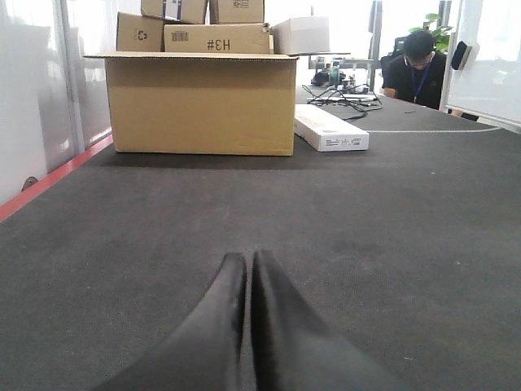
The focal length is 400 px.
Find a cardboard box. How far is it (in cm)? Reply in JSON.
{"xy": [176, 102], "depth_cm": 95.3}
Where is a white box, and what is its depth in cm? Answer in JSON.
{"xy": [299, 36], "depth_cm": 84.7}
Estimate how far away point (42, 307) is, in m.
0.413
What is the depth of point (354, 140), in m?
1.055
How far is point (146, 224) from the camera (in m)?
0.606
